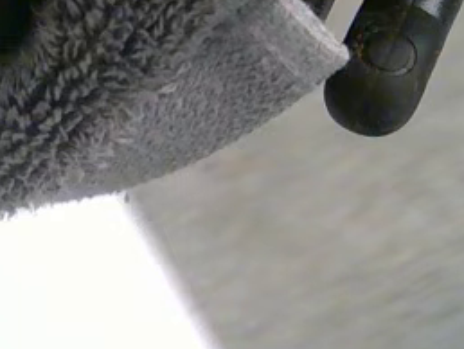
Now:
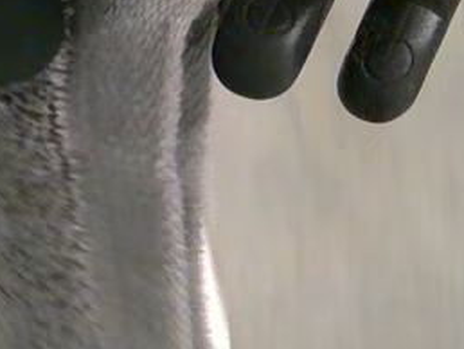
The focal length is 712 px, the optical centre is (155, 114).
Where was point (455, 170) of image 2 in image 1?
[351, 177]
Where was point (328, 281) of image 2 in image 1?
[282, 291]
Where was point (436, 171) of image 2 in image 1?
[337, 183]
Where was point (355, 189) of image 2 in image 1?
[280, 213]
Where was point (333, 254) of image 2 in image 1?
[280, 268]
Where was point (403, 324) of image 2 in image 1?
[351, 308]
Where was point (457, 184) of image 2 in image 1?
[356, 188]
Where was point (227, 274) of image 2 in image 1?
[203, 306]
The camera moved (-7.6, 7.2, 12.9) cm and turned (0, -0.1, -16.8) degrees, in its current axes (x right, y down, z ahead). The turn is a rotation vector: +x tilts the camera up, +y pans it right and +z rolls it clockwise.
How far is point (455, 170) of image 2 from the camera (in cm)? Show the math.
In image 1: (351, 177)
Lens distortion: small
Without the rotation = (351, 177) rotated by (0, 0.1, 16.8) degrees = (326, 231)
Shift in x = 326 − 455 = -129 px
Pixels from centre = 326 − 155 = 171 px
Depth = (focal length × move right − pixels from centre × move ahead) ÷ shift = (712 × (-7.6) − 171 × 12.9) ÷ (-129) = (-5411.2 − 2205.9) ÷ (-129) = -7617.1 ÷ (-129) = 59.0 cm
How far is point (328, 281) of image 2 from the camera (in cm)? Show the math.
In image 1: (282, 291)
Lens distortion: small
Without the rotation = (282, 291) rotated by (0, 0.1, 16.8) degrees = (227, 320)
Shift in x = 227 − 328 = -101 px
Pixels from centre = 227 − 155 = 72 px
Depth = (focal length × move right − pixels from centre × move ahead) ÷ shift = (712 × (-7.6) − 72 × 12.9) ÷ (-101) = (-5411.2 − 928.8) ÷ (-101) = -6340 ÷ (-101) = 62.8 cm
